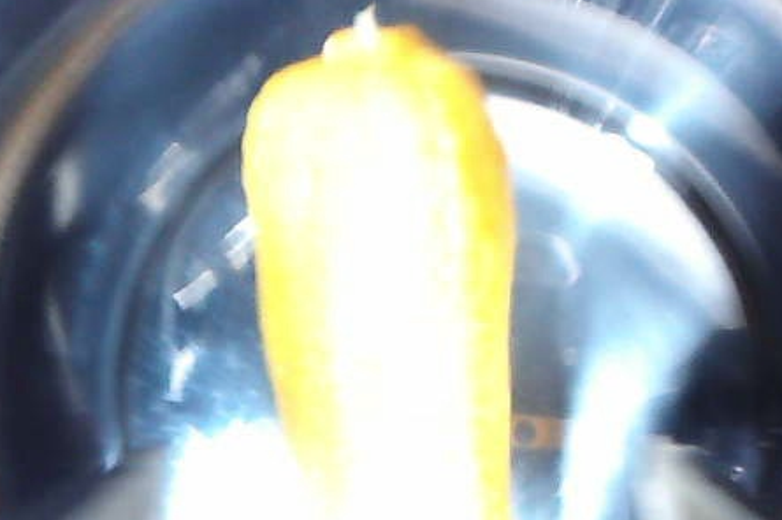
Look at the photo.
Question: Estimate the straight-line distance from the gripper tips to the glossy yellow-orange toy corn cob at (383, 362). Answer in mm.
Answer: roughly 37 millimetres

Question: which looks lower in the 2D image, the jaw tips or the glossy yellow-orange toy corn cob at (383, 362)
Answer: the jaw tips

